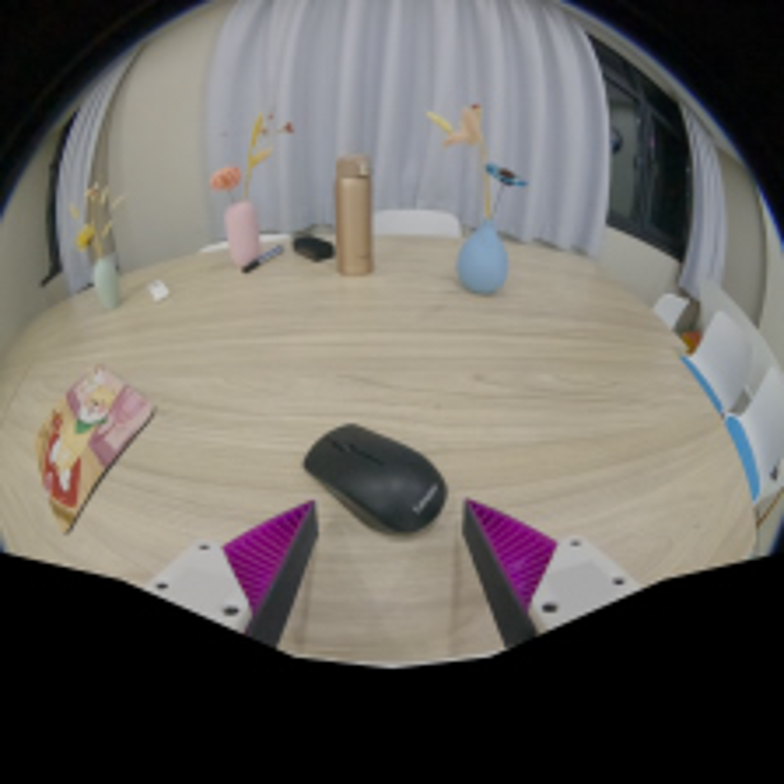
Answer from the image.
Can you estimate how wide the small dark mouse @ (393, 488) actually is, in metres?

It's about 0.06 m across.

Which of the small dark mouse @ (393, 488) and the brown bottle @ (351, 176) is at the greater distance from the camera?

The more distant is the brown bottle.

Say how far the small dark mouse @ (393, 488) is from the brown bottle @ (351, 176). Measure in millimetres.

approx 455 mm

